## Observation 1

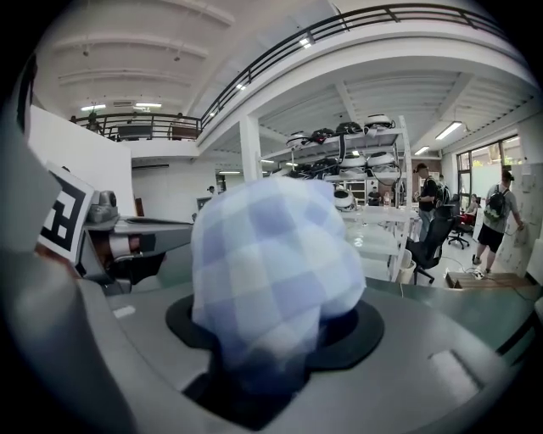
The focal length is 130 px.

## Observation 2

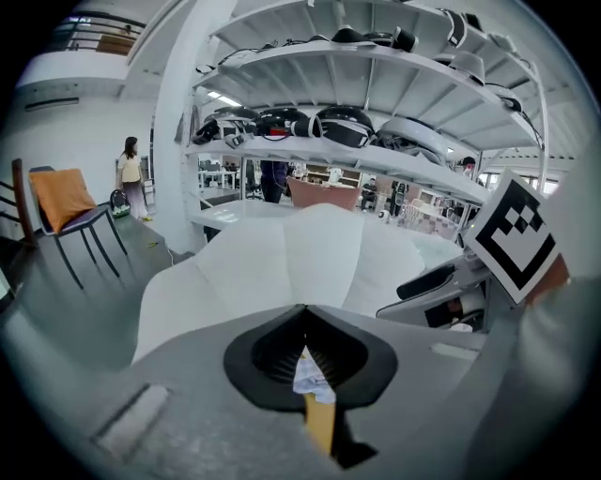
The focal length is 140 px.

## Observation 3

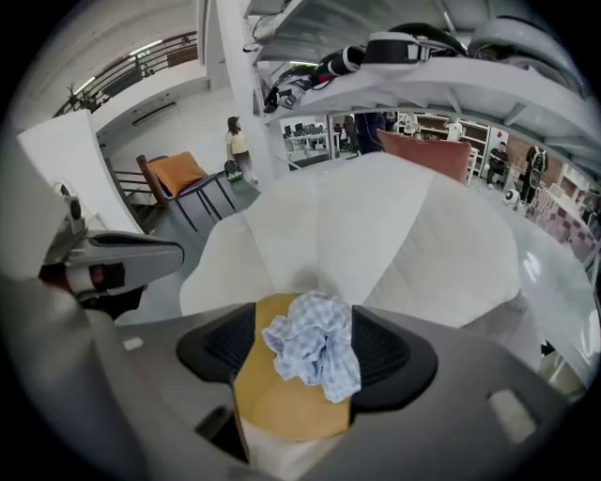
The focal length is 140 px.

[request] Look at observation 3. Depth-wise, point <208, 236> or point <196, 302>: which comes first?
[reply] Going with point <196, 302>.
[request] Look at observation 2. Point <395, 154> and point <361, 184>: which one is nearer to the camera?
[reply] Going with point <395, 154>.
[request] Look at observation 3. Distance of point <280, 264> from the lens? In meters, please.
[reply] Roughly 0.39 m.
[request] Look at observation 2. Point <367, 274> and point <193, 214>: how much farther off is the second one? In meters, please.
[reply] 0.44 m, approximately.
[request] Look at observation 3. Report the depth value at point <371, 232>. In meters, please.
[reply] It's about 0.26 m away.
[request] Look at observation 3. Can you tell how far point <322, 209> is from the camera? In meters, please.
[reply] It's about 0.33 m away.
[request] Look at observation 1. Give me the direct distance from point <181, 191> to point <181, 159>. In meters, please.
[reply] roughly 1.17 m
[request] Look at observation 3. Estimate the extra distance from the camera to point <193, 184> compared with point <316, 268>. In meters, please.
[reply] 0.67 m.
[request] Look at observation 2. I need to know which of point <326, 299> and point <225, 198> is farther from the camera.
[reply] The farther one is point <225, 198>.
